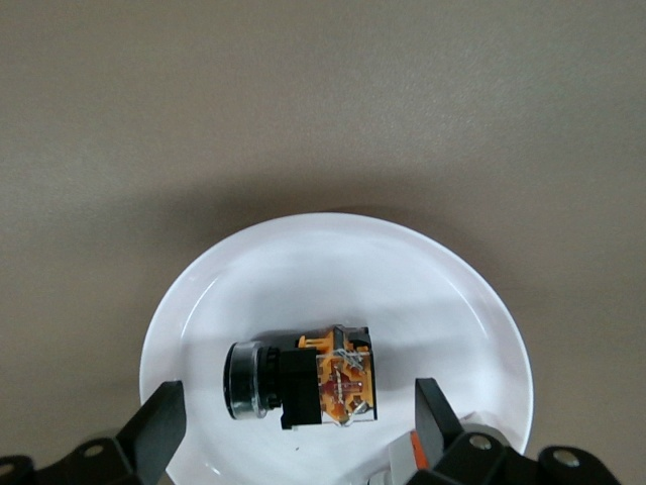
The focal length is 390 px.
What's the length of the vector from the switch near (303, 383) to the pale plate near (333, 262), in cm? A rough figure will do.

6 centimetres

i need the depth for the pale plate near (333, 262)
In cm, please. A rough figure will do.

18 centimetres

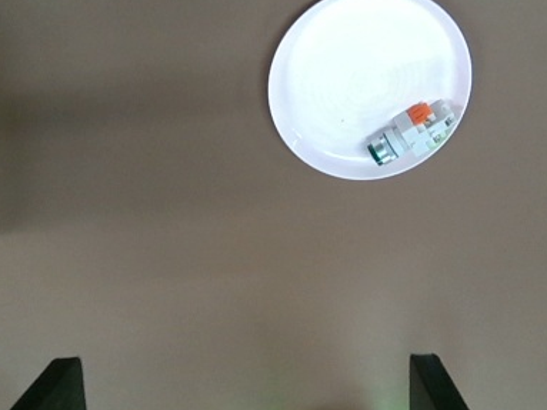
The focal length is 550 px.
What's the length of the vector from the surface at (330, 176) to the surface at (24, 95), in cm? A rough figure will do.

30 centimetres

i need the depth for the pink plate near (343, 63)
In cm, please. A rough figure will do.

49 centimetres

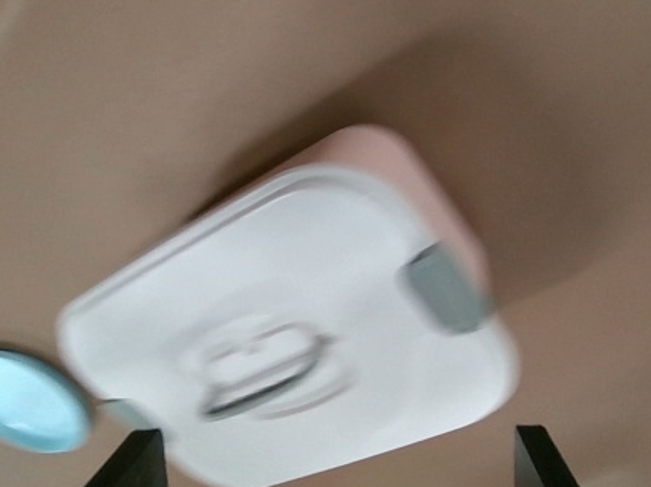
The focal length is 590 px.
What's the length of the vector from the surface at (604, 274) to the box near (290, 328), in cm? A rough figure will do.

29 centimetres

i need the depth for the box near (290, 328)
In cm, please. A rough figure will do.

43 centimetres

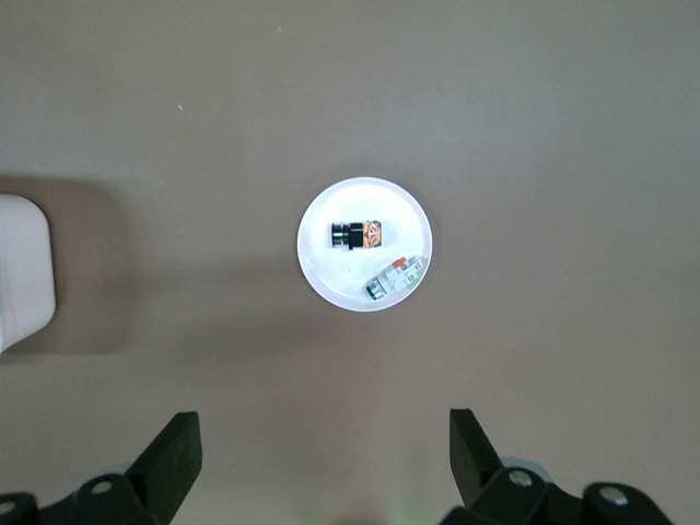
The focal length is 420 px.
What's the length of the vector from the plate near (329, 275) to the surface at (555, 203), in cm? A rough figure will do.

33 centimetres

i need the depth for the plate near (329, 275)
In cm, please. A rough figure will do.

60 centimetres

